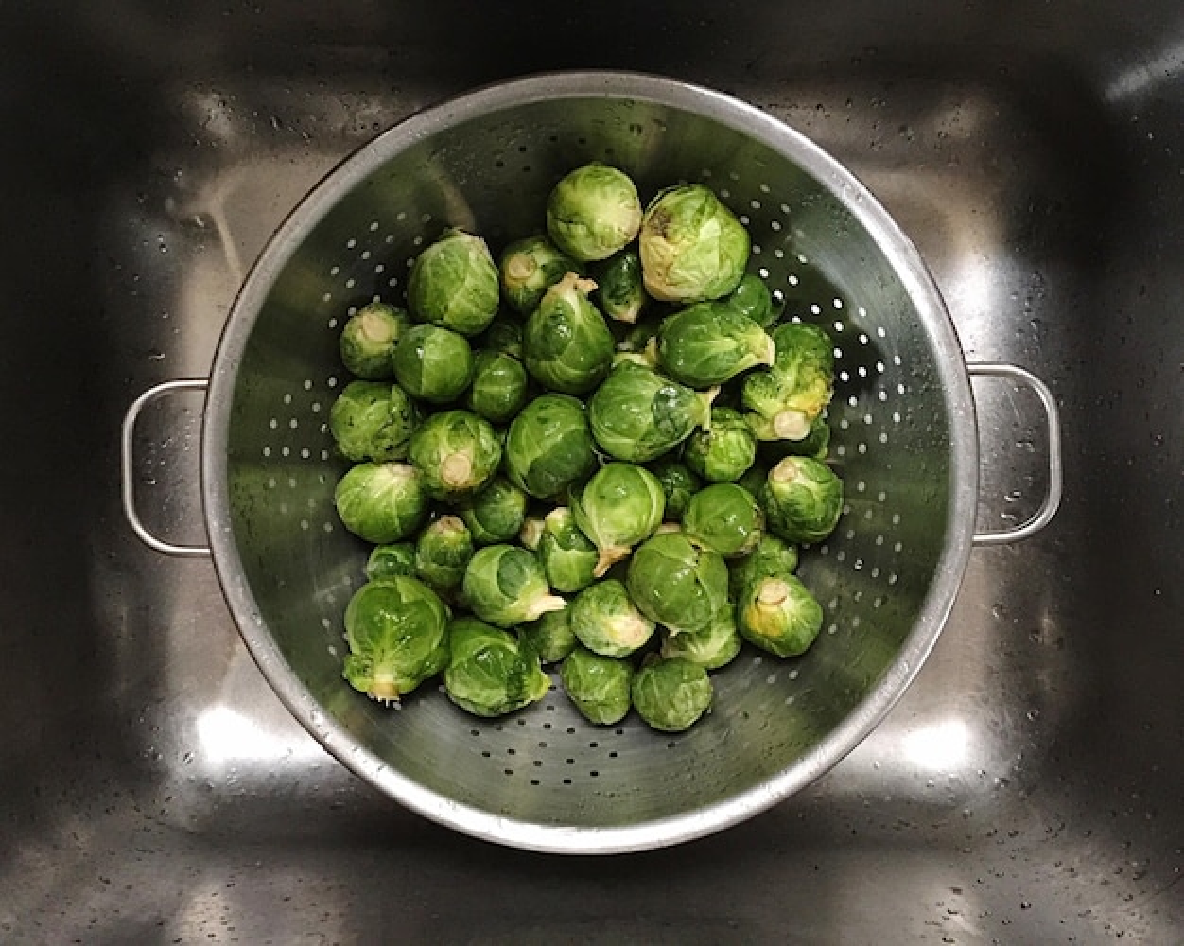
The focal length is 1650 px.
Q1. the depth at the colander handle near (1052, 453) (inches)?
A1. Roughly 24.6 inches.

Q2. Tell me the distance from the camera to the point at (70, 702). Report lengths in inches.
A2. Roughly 26.4 inches.

Q3. distance camera the pile of brussels sprouts
Report lengths in inches.
A3. Roughly 24.2 inches.

Q4. Estimate depth: the colander near (502, 201). Report lengths in inches.
A4. Roughly 24.7 inches.

Q5. What's the depth of the colander rim in this frame (inches)?
A5. Roughly 22.9 inches.

Q6. Quick one: depth of the brussels sprout near (394, 636) (inches)?
A6. Roughly 23.4 inches.

Q7. Depth to the point at (1001, 288), please. Report lengths in inches.
A7. Roughly 28.0 inches.

Q8. So how far away from us is the point at (1080, 506) in this picture (inches)?
A8. Roughly 27.3 inches.

